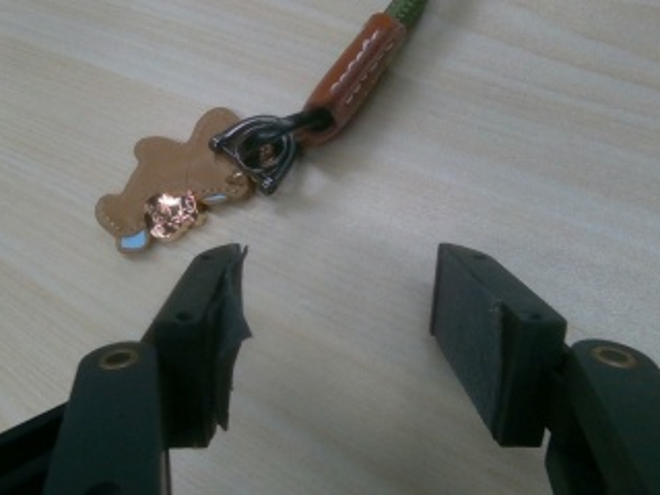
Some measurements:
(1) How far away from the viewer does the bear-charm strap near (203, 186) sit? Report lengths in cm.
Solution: Estimated at 13.8 cm.
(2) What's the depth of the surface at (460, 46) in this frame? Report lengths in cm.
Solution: Close to 13.8 cm.
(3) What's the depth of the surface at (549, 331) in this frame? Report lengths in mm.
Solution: I'd say 70 mm.
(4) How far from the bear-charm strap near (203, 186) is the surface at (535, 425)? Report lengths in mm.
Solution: That's roughly 108 mm.
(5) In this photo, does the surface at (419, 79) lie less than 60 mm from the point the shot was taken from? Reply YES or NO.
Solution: NO
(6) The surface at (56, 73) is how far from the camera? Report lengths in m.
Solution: That's 0.169 m.
